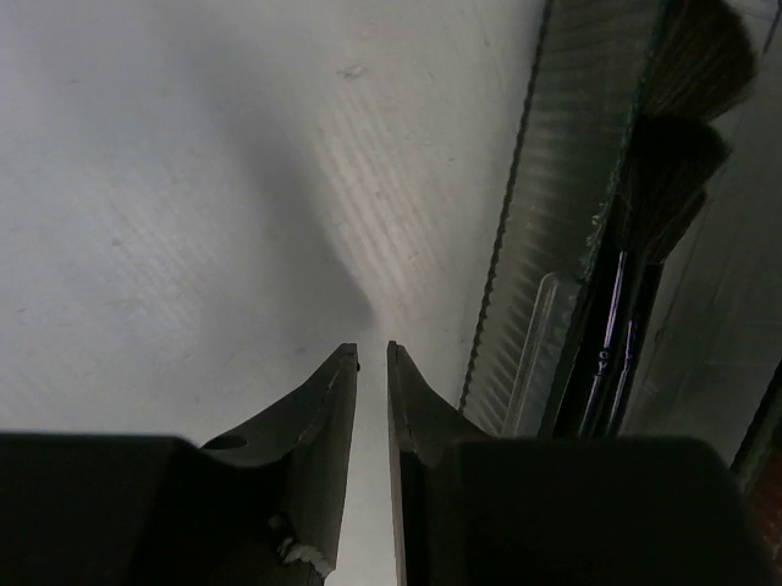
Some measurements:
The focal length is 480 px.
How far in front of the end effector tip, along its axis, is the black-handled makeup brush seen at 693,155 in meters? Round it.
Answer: about 0.05 m
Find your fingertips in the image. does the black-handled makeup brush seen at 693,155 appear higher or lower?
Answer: higher
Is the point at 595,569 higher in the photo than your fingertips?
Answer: no
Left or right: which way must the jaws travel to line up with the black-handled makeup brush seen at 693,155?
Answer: right
